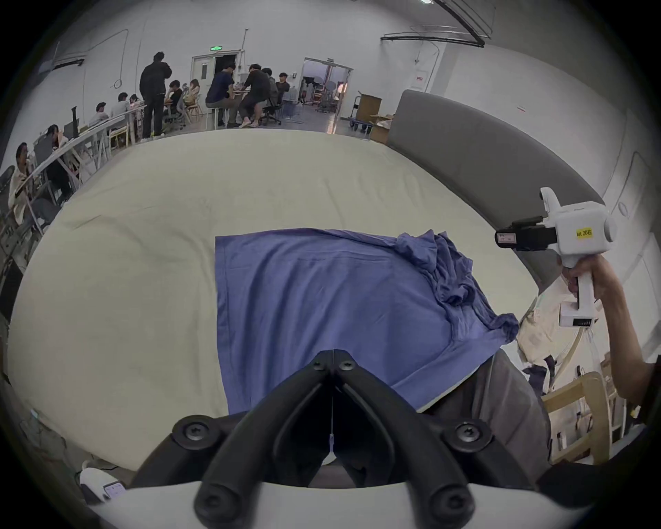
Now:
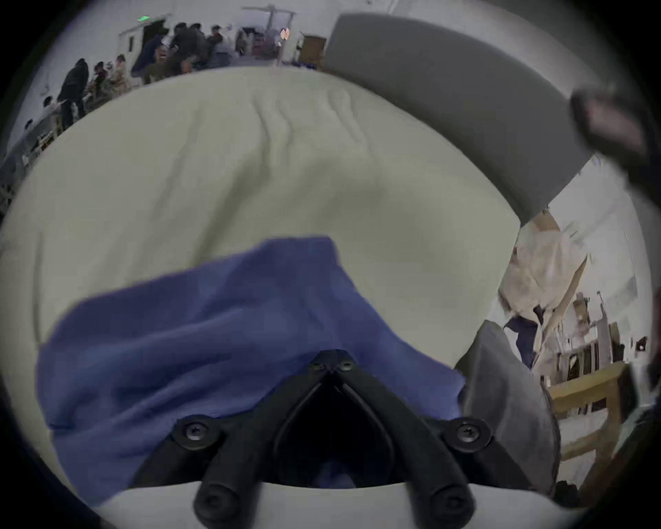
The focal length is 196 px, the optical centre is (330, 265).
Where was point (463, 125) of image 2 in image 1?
[497, 213]
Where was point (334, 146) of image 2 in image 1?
hidden
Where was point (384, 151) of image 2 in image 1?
hidden
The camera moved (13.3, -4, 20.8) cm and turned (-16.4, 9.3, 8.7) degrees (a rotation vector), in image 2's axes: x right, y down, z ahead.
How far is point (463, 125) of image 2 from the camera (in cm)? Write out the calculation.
Match in image 1: (497, 213)
Lens distortion: too large to triangulate
Estimated depth ≈ 49.5 cm
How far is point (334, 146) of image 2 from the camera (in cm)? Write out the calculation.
Match in image 1: hidden, so can't triangulate
Estimated depth ≈ 24.6 cm
